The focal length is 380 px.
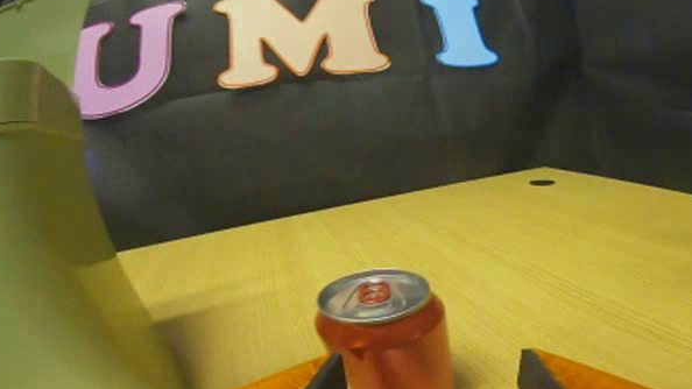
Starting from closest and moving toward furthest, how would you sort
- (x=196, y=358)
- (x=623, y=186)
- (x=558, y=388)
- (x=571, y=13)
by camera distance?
(x=558, y=388) → (x=196, y=358) → (x=623, y=186) → (x=571, y=13)

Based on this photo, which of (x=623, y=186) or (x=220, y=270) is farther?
(x=623, y=186)

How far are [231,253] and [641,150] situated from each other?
878 millimetres

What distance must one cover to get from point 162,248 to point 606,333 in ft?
2.415

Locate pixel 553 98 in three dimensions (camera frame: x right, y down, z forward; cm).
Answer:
(51.9, -29.5, 80.2)

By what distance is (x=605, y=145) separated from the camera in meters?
0.761

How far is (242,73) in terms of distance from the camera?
68.3cm

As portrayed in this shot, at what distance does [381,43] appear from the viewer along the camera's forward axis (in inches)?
28.68

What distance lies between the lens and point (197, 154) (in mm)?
694

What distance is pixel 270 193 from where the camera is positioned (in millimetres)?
743

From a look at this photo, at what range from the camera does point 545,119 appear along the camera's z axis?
810 mm

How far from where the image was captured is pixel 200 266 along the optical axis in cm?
53.1

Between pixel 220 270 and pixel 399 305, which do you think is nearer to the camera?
pixel 399 305

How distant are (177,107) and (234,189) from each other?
0.741 ft

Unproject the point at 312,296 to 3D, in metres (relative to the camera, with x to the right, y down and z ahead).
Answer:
(-0.039, 0.122, 0.378)

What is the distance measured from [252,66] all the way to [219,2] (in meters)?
0.195

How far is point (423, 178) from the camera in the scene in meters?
0.800

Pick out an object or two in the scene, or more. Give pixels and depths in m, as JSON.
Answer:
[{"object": "red pop can", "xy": [386, 345], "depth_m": 0.151}, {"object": "wooden table", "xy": [615, 284], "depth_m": 0.269}]
